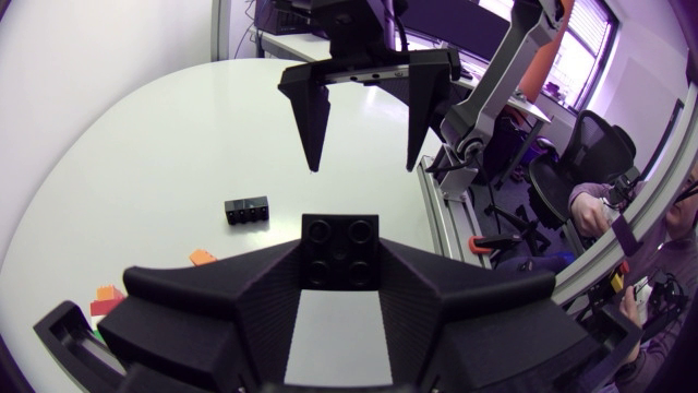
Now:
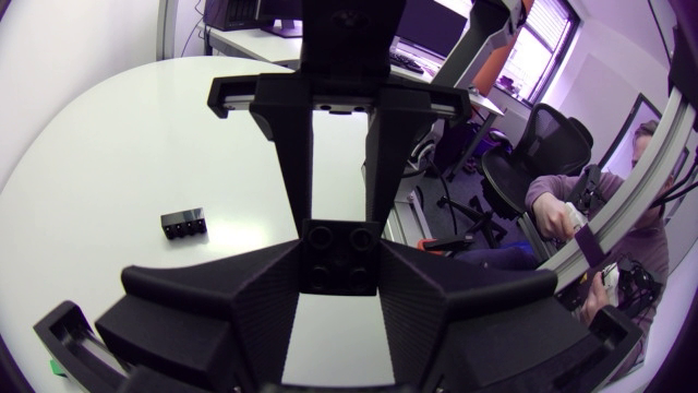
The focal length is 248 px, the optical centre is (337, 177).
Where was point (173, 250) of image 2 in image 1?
[235, 235]
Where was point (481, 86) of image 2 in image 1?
[528, 92]
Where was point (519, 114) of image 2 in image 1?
[566, 121]
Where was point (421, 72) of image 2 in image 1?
[470, 78]
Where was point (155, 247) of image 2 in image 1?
[217, 231]
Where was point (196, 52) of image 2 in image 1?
[249, 55]
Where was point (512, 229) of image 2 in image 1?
[555, 240]
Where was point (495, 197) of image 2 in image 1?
[541, 205]
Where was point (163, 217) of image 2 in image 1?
[226, 203]
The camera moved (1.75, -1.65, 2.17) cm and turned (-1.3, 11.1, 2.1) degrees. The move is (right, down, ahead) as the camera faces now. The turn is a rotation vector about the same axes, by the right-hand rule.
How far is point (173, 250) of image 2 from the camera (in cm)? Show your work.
Same point in image 1: (235, 235)
Lens distortion: too large to triangulate
Depth by eye ≈ 27.1 cm
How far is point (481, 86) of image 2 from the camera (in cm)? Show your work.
Same point in image 1: (528, 92)
Lens distortion: too large to triangulate
Depth by eye ≈ 167.4 cm
